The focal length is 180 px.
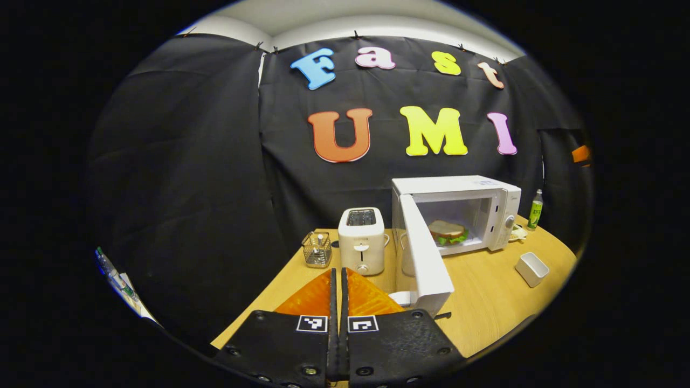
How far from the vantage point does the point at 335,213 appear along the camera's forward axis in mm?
792

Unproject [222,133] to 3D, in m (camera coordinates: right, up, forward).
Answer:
(-0.504, 0.298, 0.540)

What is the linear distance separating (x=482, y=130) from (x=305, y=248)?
101.9 cm

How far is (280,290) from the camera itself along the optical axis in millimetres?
358

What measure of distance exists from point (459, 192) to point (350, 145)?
1.688ft

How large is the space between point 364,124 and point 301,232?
663 mm

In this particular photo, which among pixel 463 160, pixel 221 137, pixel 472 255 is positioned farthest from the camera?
pixel 463 160

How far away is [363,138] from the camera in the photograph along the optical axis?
2.356 ft

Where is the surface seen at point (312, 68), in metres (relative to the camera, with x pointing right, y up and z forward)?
(-0.165, 0.774, 0.655)

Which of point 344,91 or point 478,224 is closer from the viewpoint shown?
point 478,224

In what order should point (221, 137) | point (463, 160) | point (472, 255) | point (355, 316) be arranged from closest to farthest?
point (355, 316), point (472, 255), point (221, 137), point (463, 160)

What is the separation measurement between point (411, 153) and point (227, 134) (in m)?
0.82

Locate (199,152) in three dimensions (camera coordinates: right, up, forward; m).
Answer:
(-0.551, 0.192, 0.467)

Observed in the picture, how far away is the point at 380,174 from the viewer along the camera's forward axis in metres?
0.74

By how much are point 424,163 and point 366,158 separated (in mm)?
271

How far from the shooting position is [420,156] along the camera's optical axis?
708 mm

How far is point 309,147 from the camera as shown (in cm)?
74.4

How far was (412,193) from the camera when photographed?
38.5cm

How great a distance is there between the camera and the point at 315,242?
497mm

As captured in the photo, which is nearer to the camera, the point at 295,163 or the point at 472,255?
the point at 472,255

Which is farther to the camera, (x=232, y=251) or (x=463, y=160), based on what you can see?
(x=463, y=160)

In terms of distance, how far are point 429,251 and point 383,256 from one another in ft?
0.93

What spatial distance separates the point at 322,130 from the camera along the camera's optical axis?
0.72 metres
